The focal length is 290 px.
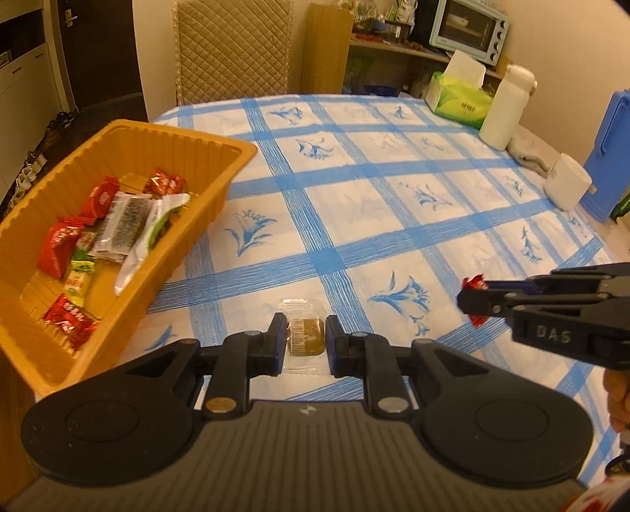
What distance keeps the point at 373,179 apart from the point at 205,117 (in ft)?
0.956

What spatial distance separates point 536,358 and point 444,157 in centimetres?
33.6

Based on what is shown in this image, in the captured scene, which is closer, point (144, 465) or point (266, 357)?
point (144, 465)

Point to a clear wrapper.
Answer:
(306, 336)

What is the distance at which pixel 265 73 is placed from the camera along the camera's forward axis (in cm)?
96.6

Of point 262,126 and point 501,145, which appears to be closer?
point 262,126

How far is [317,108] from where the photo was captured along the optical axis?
48.0 centimetres

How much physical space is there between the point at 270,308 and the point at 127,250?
141mm

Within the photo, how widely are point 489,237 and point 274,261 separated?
0.265m

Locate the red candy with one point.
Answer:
(473, 284)

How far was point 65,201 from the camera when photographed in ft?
0.794

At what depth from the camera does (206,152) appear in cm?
27.5

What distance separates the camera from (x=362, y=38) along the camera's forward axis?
806 millimetres

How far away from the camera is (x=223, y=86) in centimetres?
94.2

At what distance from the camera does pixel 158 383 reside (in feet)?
0.207

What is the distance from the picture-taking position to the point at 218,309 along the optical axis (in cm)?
22.8

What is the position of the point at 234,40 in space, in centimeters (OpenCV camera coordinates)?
(-26.3, -74.5, 83.1)

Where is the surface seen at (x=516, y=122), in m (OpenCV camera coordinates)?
(0.422, -0.256, 0.443)

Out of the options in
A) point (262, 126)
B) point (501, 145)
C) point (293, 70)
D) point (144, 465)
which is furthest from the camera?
point (293, 70)
